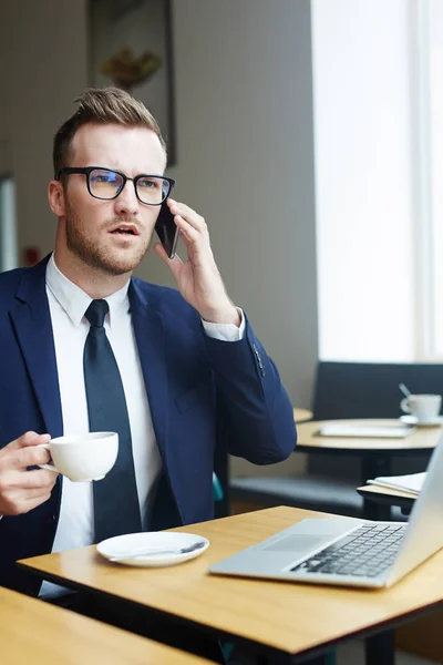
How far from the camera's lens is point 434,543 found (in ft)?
3.87

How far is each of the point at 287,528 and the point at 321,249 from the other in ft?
9.47

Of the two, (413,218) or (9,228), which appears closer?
(413,218)

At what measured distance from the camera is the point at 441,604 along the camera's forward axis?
1027mm

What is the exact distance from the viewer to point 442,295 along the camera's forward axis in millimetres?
3928

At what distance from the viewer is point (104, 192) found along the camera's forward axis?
1684 millimetres

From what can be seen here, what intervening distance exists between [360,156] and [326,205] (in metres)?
0.27

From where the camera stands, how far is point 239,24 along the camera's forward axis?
4492 millimetres

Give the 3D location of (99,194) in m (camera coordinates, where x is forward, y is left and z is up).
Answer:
(1.68, 0.23, 0.26)

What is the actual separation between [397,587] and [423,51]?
3351mm

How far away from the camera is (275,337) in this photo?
4.37 metres

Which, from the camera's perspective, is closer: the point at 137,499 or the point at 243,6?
the point at 137,499

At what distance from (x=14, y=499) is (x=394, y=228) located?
3044 millimetres

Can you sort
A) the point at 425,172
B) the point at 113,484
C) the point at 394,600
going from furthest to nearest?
1. the point at 425,172
2. the point at 113,484
3. the point at 394,600

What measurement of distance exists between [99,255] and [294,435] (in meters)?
0.53

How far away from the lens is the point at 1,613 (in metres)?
1.00

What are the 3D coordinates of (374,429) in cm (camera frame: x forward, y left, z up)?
(287, -50, -31)

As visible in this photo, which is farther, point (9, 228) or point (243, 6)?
point (9, 228)

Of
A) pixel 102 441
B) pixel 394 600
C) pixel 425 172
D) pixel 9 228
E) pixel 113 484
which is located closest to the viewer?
pixel 394 600

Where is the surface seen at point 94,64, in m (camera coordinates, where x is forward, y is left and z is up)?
(5.57, 0.80, 1.68)

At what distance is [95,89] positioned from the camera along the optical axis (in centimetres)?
184

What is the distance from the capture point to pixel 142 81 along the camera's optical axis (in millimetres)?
5125

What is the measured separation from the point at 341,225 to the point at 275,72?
33.2 inches
